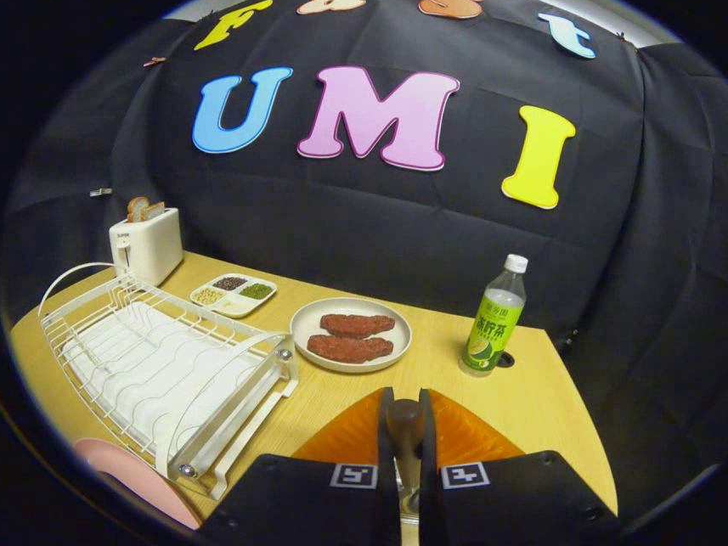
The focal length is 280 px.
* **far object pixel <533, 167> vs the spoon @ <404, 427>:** pixel <533, 167>
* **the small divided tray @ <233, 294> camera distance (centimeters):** 52.2
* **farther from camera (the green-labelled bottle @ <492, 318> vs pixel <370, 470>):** green-labelled bottle @ <492, 318>
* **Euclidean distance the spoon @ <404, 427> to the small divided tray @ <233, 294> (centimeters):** 51.8
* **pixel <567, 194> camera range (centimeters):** 54.3
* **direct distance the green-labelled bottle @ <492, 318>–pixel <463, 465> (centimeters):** 32.1
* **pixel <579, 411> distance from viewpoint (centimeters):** 27.7
